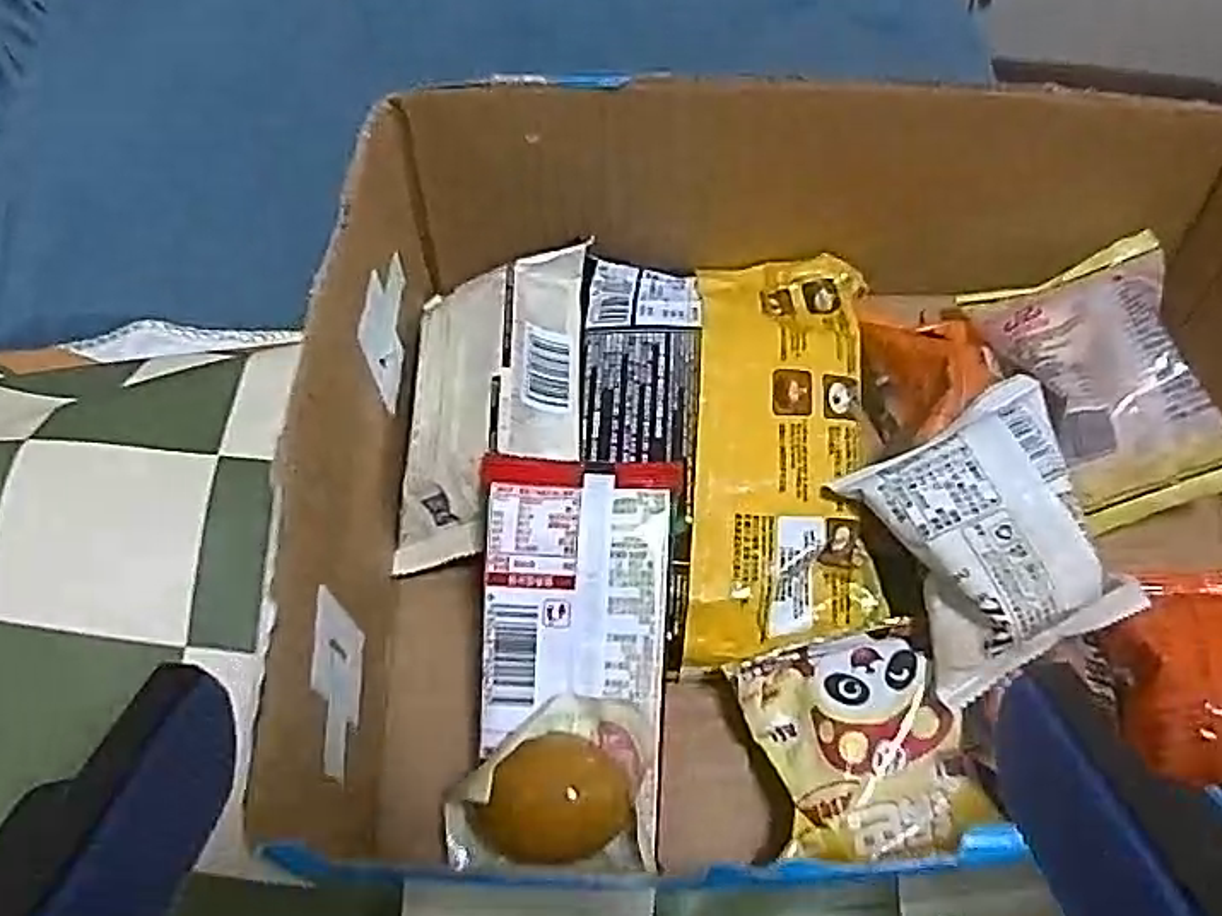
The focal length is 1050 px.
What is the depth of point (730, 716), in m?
0.328
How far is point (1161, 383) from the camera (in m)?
0.331
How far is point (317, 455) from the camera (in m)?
0.289
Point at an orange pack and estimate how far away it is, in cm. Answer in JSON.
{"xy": [1195, 663], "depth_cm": 28.7}
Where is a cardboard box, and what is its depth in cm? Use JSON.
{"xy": [928, 185], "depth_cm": 37.7}
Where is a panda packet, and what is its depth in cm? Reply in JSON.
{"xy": [853, 725], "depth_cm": 29.6}
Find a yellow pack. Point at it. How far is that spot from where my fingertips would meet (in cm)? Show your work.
Where the fingertips would meet: at (610, 654), depth: about 13.1 cm
Yellow pack: at (776, 556), depth: about 32.6 cm
Forward = object depth - fingertip depth = 32.6 - 13.1 = 19.5 cm
Right of the fingertips: about 5.2 cm
Down from the fingertips: about 2.1 cm
Distance = sqrt(forward^2 + right^2 + down^2) = sqrt(19.5^2 + 5.2^2 + 2.1^2) = 20.3 cm
